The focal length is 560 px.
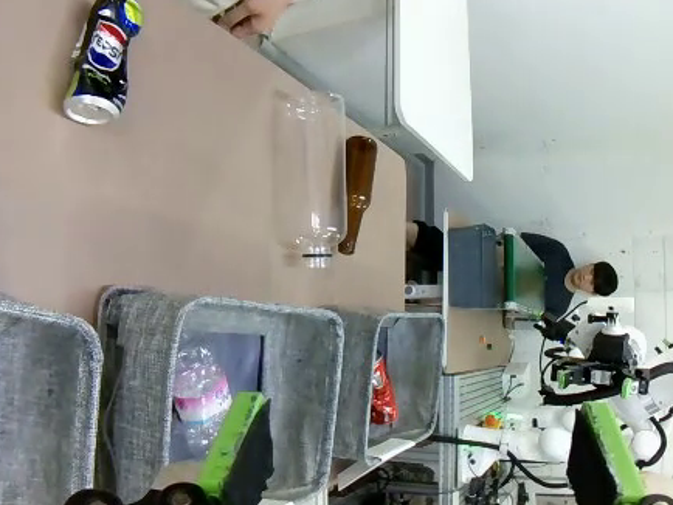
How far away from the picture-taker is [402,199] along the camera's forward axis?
1.13 meters

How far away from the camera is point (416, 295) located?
6.962 feet

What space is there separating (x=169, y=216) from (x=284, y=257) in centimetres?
21.8

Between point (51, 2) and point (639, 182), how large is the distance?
3.29 metres

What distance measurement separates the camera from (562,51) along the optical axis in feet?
7.32

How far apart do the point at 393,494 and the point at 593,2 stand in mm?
2133

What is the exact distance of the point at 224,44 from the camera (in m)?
0.65

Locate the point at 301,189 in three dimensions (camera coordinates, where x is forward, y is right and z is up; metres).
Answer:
(0.798, -0.050, 0.089)

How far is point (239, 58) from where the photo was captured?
67.5 cm

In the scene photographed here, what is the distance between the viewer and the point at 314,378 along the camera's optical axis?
681 millimetres

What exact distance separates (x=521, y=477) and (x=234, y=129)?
2.71 metres

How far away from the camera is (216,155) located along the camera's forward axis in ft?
2.08

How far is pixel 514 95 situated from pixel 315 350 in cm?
241.0

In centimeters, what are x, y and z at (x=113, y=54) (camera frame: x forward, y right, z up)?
(44.8, -19.7, 17.3)

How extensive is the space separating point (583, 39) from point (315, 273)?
1919 mm

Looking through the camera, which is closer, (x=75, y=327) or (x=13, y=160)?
(x=75, y=327)

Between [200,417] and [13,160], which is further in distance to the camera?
[200,417]

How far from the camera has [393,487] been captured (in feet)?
7.20

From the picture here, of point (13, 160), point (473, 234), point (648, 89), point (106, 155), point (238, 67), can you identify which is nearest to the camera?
point (13, 160)

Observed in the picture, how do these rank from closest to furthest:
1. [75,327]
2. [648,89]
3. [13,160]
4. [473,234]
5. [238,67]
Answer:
[75,327] → [13,160] → [238,67] → [473,234] → [648,89]

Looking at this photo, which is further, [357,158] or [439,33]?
[439,33]

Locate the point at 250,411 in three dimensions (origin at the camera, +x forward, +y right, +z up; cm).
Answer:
(12.8, -2.1, -3.7)

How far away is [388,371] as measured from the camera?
1.02m
